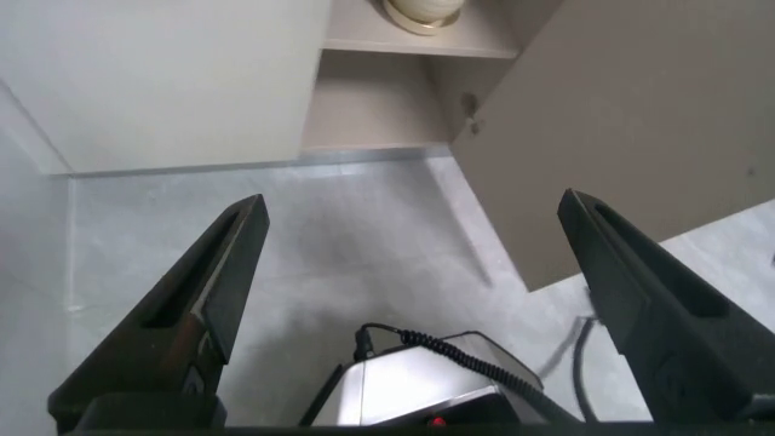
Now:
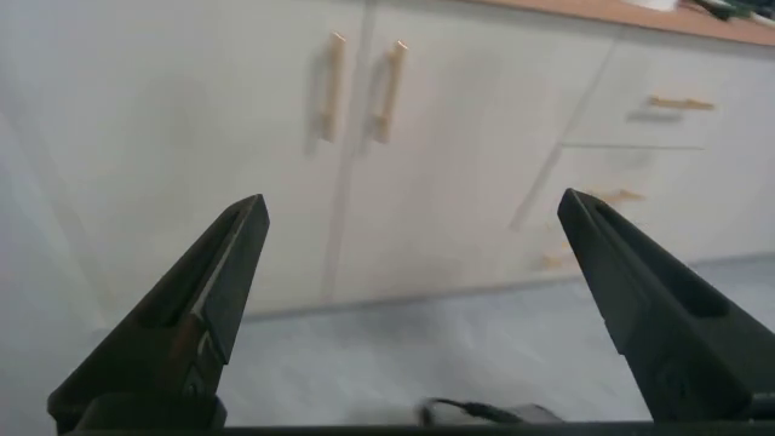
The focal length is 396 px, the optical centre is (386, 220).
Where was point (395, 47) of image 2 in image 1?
out of view
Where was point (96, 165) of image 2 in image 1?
out of view
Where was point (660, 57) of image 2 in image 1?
out of view
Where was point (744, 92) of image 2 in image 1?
out of view
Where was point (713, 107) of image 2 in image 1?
out of view
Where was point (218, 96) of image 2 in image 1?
out of view
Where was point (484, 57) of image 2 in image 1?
out of view
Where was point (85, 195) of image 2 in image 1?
out of view
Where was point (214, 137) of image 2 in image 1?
out of view
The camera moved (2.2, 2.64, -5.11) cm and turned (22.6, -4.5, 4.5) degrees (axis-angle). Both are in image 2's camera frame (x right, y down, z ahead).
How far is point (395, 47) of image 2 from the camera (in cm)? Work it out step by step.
In image 1: out of view, so can't triangulate
Depth by eye ≈ 51.2 cm
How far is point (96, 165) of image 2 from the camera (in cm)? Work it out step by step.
In image 1: out of view, so can't triangulate
Depth by eye ≈ 50.1 cm
